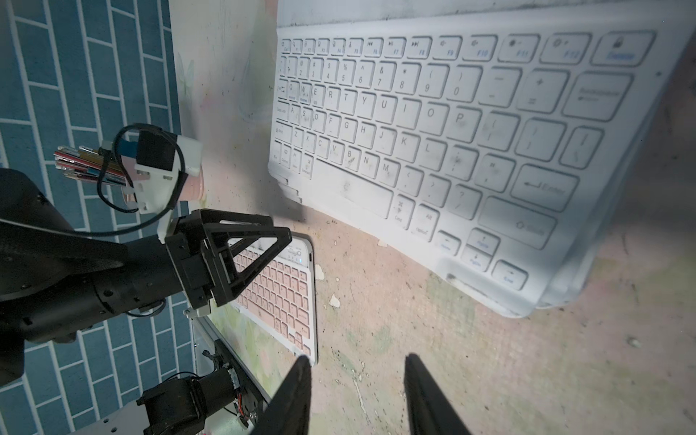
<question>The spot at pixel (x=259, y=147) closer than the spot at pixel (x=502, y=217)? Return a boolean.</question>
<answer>false</answer>
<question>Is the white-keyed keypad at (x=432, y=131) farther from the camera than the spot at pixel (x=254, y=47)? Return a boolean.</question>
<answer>false</answer>
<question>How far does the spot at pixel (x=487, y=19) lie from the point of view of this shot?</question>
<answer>Relative to the camera, the spot at pixel (x=487, y=19) sits at a depth of 4.4 inches.</answer>
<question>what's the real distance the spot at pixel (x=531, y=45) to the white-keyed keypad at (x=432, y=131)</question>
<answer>The distance from the spot at pixel (x=531, y=45) to the white-keyed keypad at (x=432, y=131) is 2.0 inches.</answer>
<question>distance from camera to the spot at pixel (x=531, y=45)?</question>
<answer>The spot at pixel (x=531, y=45) sits 4.1 inches from the camera.</answer>
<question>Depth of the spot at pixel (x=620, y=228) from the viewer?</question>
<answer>The range from the camera to the spot at pixel (x=620, y=228) is 4.5 inches.</answer>
